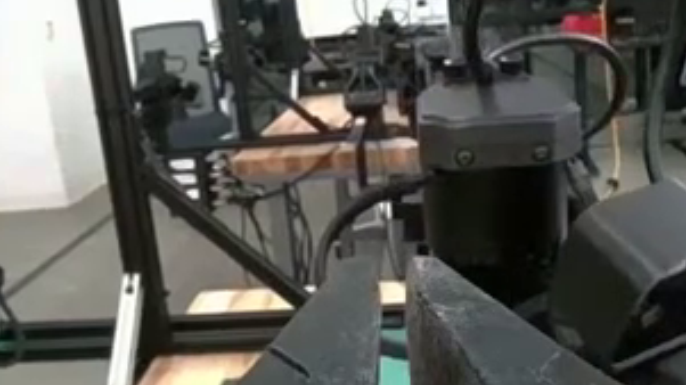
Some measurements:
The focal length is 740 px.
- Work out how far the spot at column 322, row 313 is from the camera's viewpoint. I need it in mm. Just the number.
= 86
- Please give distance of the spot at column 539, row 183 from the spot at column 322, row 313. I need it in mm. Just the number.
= 199
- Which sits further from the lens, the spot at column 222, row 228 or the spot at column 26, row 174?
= spot at column 26, row 174
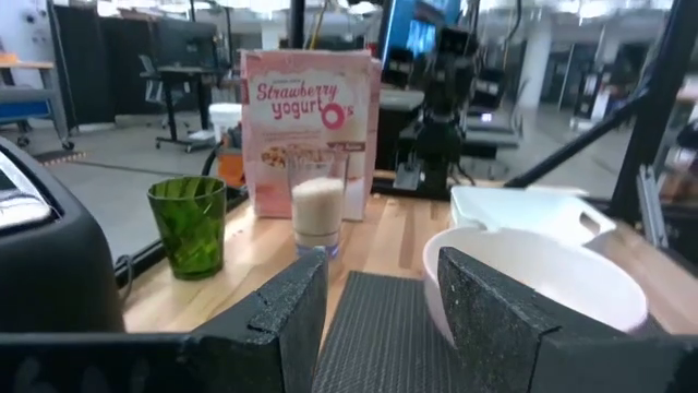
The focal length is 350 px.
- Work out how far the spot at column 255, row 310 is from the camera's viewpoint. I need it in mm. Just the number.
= 65
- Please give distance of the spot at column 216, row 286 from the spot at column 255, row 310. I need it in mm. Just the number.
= 401
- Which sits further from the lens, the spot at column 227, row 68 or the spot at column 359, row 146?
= spot at column 227, row 68
